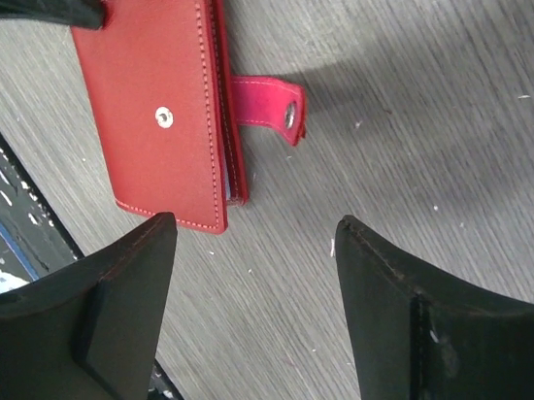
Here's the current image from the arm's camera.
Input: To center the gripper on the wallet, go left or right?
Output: Left.
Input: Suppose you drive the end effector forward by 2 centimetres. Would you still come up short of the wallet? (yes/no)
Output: Yes.
